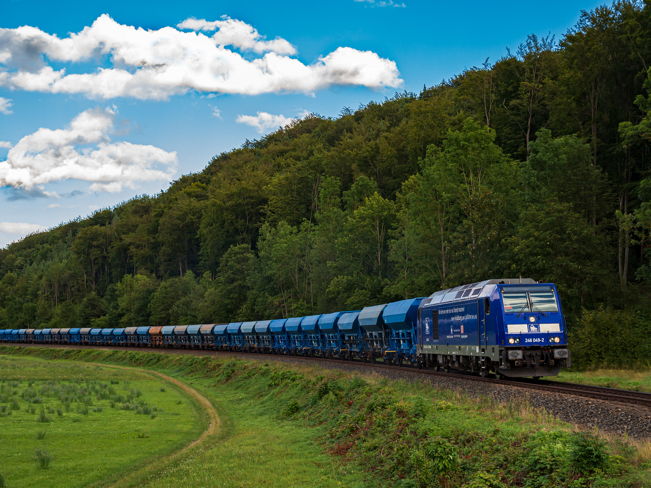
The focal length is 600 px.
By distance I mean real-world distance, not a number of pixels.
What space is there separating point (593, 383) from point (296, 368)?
18613mm

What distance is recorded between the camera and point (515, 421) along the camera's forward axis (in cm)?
1559

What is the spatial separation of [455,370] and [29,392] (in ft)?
88.6

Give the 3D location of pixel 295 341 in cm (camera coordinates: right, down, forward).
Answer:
(-292, 967, 5924)

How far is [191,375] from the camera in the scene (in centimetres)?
5620

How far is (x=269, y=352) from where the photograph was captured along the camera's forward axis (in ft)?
216

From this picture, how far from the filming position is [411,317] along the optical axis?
37.4m

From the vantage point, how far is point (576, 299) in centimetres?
4360

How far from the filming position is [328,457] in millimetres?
18981

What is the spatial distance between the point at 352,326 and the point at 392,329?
6876 millimetres

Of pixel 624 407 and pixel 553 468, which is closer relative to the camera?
pixel 553 468

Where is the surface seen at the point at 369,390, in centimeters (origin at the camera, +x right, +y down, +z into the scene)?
(178, 596, 2429)

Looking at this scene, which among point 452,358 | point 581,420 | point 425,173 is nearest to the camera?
point 581,420

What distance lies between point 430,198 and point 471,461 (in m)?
50.6

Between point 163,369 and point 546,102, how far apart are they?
52812mm

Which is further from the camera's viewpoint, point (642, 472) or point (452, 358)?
point (452, 358)

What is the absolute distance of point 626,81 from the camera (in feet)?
185

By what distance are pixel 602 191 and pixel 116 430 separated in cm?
4730

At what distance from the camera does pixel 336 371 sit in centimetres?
3305

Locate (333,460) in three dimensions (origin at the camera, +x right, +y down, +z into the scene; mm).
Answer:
(250, 6661, 18430)

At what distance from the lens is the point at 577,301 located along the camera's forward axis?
43718 mm

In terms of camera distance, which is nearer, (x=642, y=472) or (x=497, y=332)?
(x=642, y=472)

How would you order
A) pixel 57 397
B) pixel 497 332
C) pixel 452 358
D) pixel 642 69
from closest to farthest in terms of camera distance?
pixel 497 332 < pixel 452 358 < pixel 57 397 < pixel 642 69
